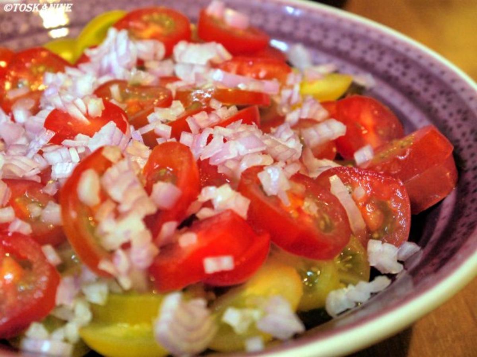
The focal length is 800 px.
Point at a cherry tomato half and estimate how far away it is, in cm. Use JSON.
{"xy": [211, 245], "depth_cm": 18.7}
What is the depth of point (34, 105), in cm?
25.6
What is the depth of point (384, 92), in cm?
28.0
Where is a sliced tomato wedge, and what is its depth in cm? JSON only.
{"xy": [83, 214], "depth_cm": 18.7}
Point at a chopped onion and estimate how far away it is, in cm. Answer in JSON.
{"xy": [348, 205], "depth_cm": 21.5}
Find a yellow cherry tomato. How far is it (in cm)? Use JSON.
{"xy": [253, 301], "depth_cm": 19.2}
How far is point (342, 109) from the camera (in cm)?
26.7
